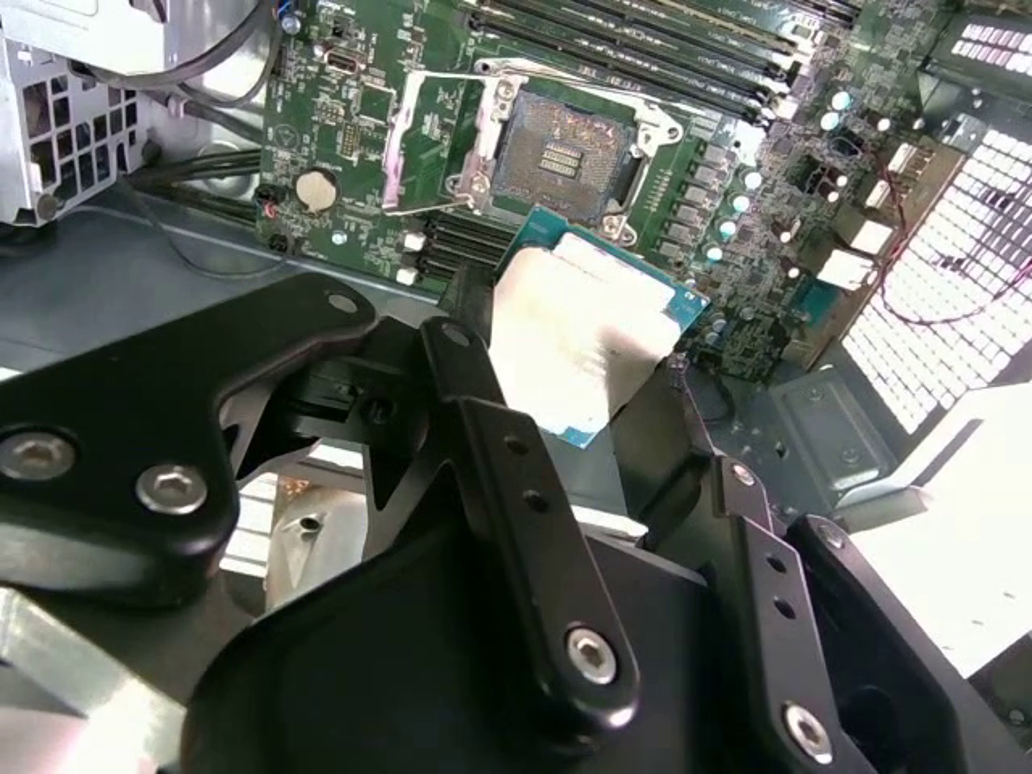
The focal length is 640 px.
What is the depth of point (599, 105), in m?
0.297
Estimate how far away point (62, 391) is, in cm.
6.7
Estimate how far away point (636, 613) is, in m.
0.079
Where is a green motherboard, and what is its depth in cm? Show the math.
Pixel: (665, 121)
Edges: (260, 190), (850, 190)
Span in pixels = 850 - 260 = 590 px
Physical span ≈ 29.6 cm
Distance from the camera = focal length × physical span / span in pixels = 640 × 29.6 / 590 = 32.1 cm
